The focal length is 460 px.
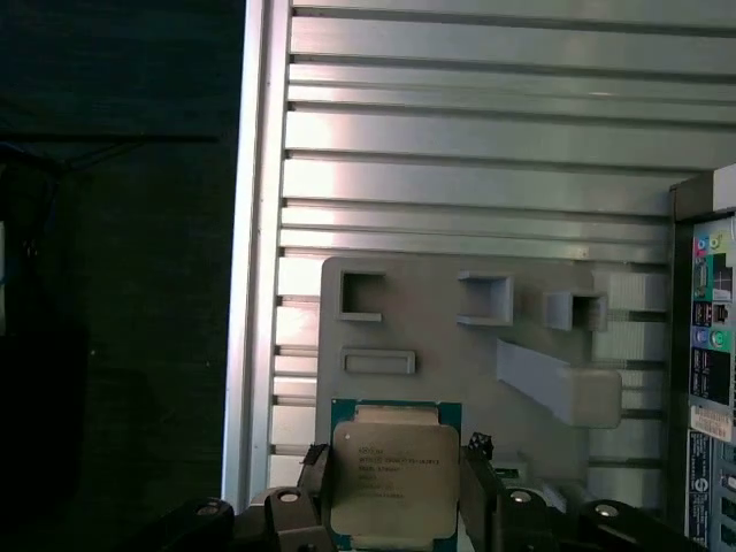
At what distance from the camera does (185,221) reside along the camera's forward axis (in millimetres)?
1209

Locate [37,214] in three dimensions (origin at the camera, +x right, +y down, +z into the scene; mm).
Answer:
(-834, -172, 1141)

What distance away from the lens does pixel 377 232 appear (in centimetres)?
37.0

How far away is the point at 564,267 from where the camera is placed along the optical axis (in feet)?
1.20

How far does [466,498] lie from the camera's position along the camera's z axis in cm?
13.6

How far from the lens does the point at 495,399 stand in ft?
1.18

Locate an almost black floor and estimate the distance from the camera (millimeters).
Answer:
[116,289], 1207 millimeters

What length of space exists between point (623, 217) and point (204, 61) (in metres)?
1.20

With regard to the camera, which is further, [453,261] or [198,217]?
[198,217]

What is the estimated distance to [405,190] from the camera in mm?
370

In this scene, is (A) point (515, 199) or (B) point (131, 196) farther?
(B) point (131, 196)

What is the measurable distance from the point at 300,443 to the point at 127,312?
3.357 ft

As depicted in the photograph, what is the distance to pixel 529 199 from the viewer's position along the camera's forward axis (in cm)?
37.0

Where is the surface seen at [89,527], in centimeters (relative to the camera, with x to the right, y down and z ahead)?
(-73.3, 64.7, 118.9)

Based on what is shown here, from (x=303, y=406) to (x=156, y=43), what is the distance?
1255 millimetres

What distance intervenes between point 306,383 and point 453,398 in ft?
0.39

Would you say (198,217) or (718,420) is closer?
(718,420)

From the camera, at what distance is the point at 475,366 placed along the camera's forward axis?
1.184ft
